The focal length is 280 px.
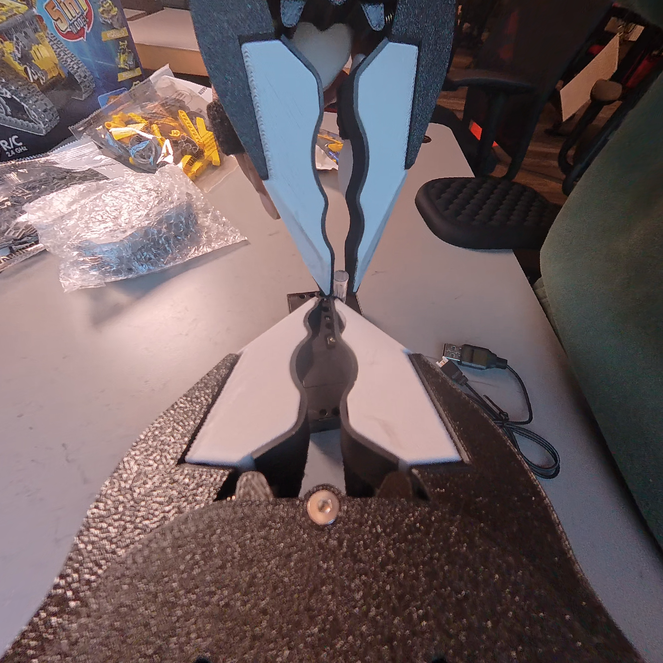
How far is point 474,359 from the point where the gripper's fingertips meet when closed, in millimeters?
133

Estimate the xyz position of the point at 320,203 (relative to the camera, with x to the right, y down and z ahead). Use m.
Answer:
(-0.005, -0.057, 0.123)

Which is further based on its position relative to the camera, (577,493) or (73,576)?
(577,493)

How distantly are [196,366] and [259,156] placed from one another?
153mm

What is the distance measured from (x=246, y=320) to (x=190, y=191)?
0.504 ft

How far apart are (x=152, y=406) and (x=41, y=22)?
18.78 inches

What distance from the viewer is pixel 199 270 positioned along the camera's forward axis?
10.31 inches

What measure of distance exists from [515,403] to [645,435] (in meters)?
0.065

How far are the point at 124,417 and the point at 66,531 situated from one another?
61 millimetres

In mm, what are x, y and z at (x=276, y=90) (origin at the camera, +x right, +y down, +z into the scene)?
(-20, -87, 101)

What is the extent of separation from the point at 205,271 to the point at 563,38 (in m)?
1.188

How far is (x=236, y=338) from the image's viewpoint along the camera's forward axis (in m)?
0.222

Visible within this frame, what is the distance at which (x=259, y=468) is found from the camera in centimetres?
6.4

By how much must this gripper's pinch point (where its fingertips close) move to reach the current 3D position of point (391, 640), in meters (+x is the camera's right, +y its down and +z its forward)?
(0.008, 0.057, -0.115)

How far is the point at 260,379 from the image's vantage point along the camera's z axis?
0.283 ft

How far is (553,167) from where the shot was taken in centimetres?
215.2

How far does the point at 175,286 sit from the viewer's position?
248 millimetres

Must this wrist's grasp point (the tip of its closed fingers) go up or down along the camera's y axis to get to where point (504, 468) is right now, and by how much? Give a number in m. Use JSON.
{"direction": "down", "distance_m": 0.045}

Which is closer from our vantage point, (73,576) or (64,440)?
(73,576)

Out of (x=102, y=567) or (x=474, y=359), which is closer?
(x=102, y=567)

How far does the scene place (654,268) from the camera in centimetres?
17.6

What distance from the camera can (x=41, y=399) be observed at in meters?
0.183

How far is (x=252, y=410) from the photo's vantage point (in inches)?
3.00

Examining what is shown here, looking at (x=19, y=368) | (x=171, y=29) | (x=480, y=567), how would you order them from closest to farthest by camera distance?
(x=480, y=567) < (x=19, y=368) < (x=171, y=29)

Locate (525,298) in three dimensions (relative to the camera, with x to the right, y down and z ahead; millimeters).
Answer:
(189, -33, 272)

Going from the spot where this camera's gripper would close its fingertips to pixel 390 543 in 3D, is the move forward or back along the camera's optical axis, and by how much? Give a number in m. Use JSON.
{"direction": "back", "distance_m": 0.105}

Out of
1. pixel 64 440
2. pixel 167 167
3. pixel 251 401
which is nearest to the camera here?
pixel 251 401
